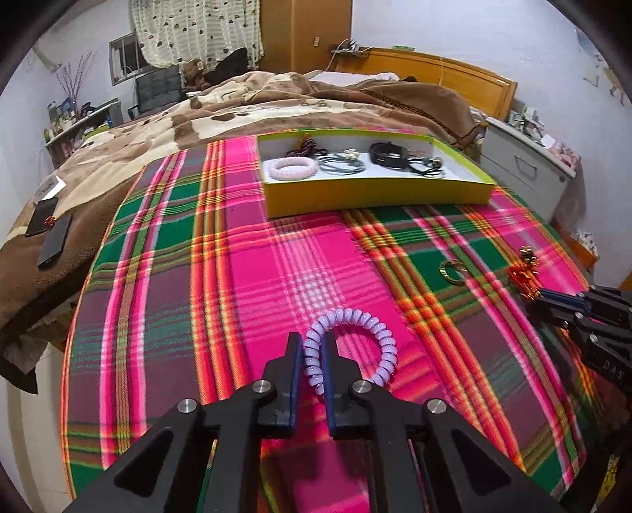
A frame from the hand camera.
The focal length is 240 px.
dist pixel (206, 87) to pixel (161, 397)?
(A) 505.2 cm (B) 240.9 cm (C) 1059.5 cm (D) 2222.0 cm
(B)
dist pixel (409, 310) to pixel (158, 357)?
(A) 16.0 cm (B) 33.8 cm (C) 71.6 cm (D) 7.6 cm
(A)
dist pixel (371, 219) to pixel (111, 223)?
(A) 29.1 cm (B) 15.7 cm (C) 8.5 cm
(A)
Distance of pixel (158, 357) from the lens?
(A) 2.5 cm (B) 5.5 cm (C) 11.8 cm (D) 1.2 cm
(C)
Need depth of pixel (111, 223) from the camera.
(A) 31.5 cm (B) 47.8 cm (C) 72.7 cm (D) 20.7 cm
(D)
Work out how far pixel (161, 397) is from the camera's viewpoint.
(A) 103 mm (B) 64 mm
(A)
